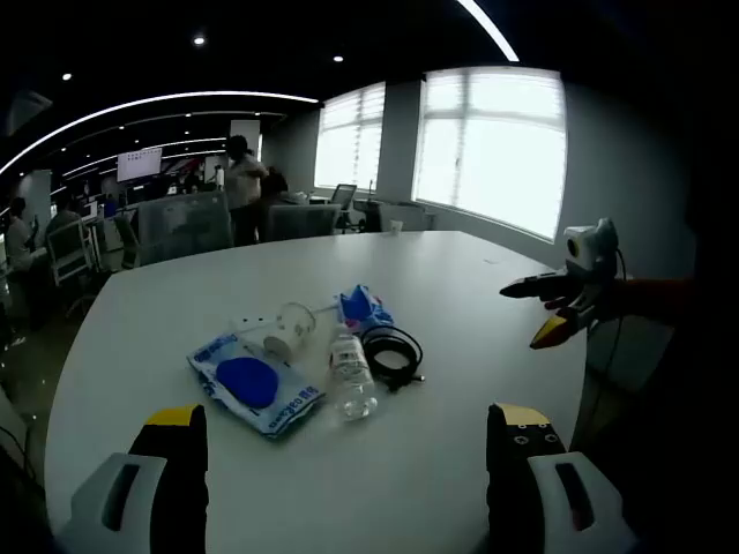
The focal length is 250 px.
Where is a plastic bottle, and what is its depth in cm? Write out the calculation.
Pixel: (350, 372)
Opposite edges: (332, 382), (369, 370)
Size in the image = √((369 − 332)² + (382 − 370)²) = 39 px
True size ≈ 5.3 cm
Depth = focal length × true size ÷ size in the image = 250 × 5.3 ÷ 39 = 34.0 cm
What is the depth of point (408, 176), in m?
3.036
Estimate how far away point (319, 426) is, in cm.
28.9
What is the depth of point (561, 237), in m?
1.589
